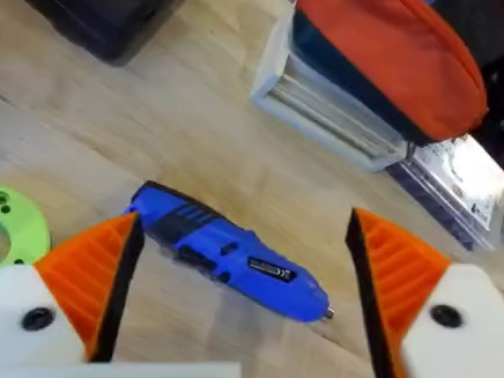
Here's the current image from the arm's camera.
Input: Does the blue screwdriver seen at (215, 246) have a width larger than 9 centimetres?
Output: No.
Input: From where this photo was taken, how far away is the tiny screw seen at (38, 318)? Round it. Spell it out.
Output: Twelve centimetres.
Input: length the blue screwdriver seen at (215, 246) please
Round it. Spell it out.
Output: Twenty centimetres.
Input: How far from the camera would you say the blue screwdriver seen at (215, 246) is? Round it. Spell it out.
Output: Thirty-five centimetres.
